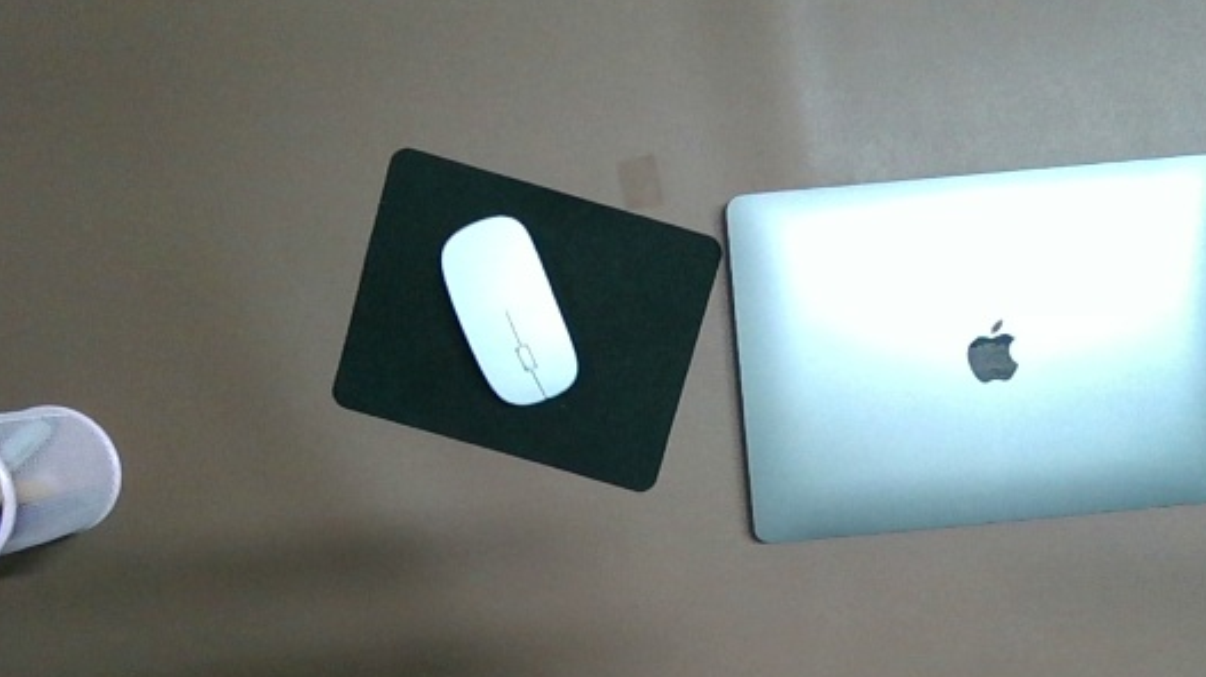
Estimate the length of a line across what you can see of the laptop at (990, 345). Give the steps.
Physical size ≈ 20.9 cm
Opposite edges: (976, 176), (1006, 520)
Size in pixels = sqrt((1006 - 976)^2 + (520 - 176)^2) = 345 px
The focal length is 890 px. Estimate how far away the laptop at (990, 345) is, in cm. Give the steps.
Distance from the camera = focal length * physical size / size in pixels = 890 * 20.9 / 345 = 53.9 cm
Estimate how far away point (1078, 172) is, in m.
0.527
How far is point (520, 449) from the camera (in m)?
0.546
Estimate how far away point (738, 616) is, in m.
0.559
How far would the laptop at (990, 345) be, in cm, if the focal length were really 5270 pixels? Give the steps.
Distance from the camera = focal length * physical size / size in pixels = 5270 * 20.9 / 345 = 319.3 cm
